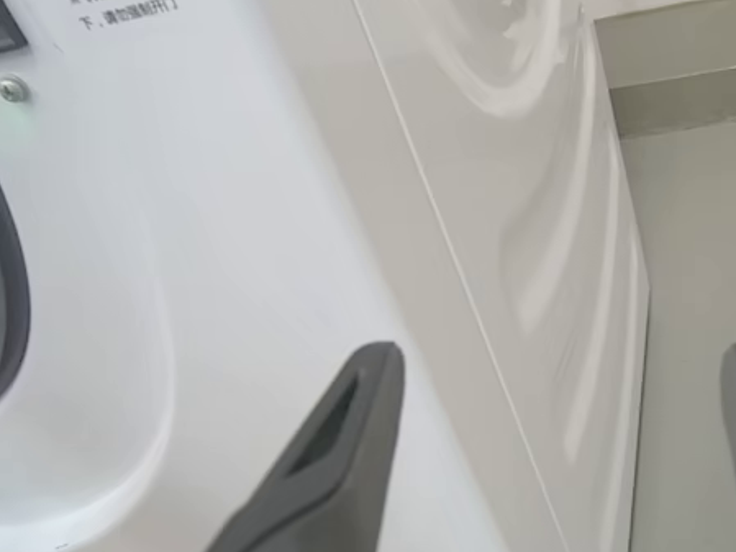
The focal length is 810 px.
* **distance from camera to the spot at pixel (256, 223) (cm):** 24.2
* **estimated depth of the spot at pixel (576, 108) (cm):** 51.0
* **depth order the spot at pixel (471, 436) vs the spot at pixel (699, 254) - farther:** spot at pixel (699, 254)
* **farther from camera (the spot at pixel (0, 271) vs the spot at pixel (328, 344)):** spot at pixel (0, 271)
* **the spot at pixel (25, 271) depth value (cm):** 31.8
